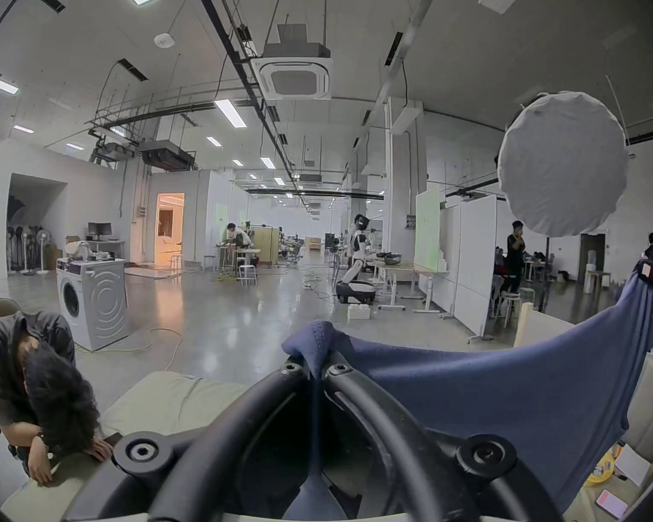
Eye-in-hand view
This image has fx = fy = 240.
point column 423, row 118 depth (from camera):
5.7 meters
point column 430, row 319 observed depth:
3.5 meters
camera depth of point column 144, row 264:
5.7 meters
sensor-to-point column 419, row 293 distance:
4.9 meters
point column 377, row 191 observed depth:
7.1 meters
